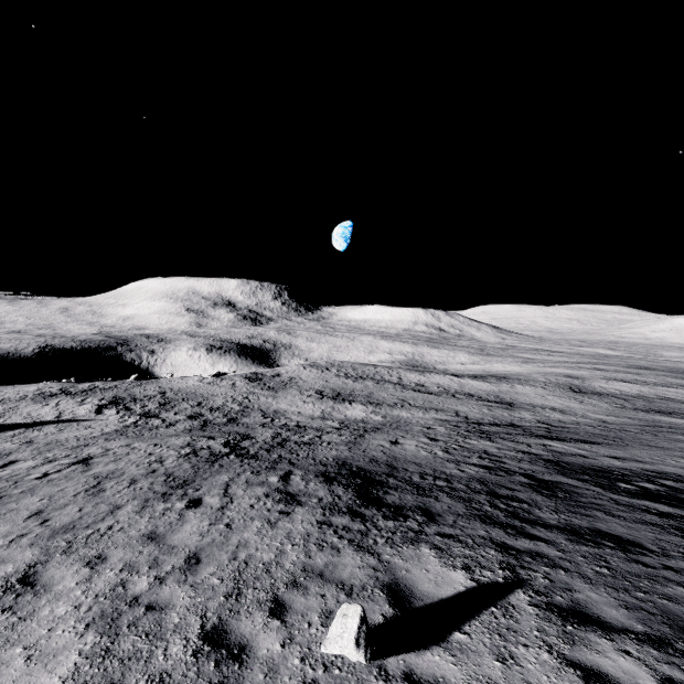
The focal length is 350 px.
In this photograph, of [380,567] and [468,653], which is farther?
[380,567]

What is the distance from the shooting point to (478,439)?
21.9m

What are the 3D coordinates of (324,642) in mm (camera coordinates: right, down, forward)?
(-217, 3822, 4469)

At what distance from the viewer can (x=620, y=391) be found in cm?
6034

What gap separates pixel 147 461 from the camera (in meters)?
15.1

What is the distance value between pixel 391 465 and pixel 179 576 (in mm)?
9974

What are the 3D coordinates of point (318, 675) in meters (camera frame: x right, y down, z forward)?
(-0.29, 4.08, 4.30)

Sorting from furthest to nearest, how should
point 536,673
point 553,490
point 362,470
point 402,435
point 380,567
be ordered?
point 402,435 → point 362,470 → point 553,490 → point 380,567 → point 536,673

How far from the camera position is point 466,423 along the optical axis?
30799mm

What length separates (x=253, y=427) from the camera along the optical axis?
26.6 meters

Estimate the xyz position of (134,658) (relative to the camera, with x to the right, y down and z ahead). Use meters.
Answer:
(-2.69, 4.12, 4.57)

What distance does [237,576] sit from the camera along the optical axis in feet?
21.2

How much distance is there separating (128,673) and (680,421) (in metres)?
48.6

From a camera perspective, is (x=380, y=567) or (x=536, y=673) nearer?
(x=536, y=673)

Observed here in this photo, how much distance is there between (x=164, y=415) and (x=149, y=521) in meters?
24.4

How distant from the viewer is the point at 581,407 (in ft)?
143

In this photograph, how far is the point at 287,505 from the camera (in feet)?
32.8

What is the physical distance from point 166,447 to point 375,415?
782 inches

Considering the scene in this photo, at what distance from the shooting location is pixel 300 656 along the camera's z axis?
4.62m

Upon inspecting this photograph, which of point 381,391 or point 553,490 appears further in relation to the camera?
point 381,391

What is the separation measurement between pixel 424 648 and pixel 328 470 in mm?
9283

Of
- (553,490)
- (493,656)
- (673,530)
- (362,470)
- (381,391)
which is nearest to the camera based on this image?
(493,656)

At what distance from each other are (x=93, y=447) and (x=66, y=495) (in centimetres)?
878
